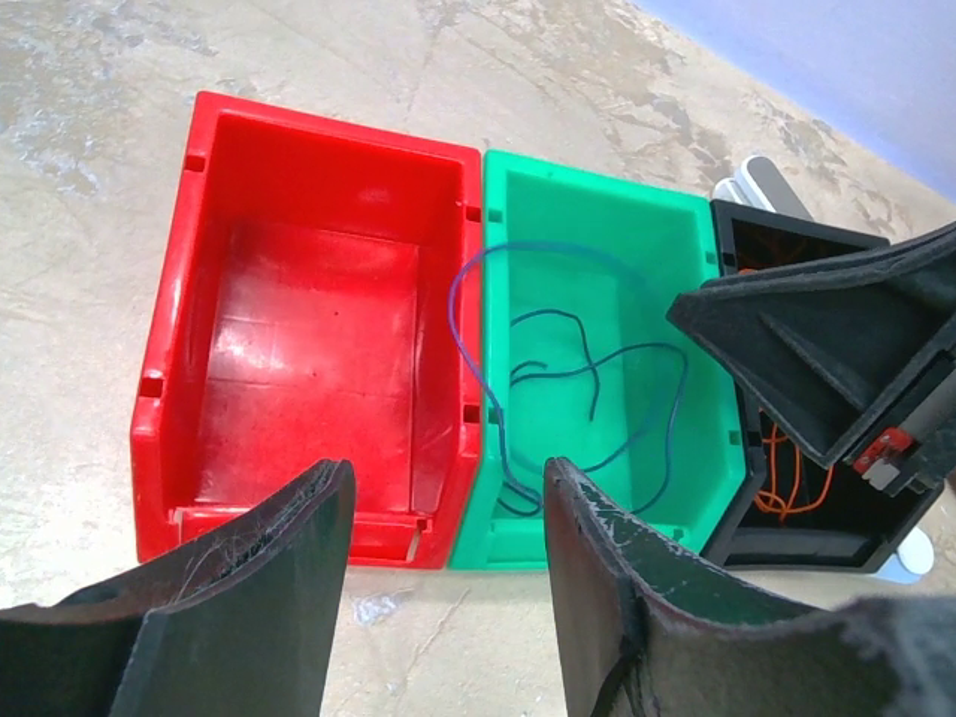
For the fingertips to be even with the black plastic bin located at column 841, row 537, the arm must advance 7.5 centimetres.
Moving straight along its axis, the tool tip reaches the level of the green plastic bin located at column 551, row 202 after 18.6 centimetres.
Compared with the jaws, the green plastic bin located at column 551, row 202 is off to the right.
